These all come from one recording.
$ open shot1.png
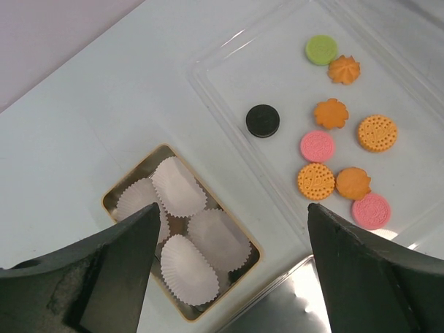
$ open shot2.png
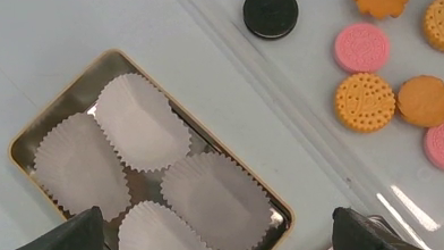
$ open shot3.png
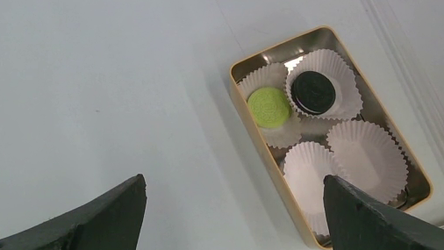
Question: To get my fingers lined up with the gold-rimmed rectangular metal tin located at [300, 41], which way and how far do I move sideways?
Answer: right: 6.7 centimeters

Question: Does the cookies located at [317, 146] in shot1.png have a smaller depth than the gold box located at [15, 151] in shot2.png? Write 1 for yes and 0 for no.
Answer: 0

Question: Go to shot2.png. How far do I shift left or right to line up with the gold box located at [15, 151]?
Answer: left: 14.9 centimeters

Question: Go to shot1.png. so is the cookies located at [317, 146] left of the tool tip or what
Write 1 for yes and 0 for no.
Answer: 0

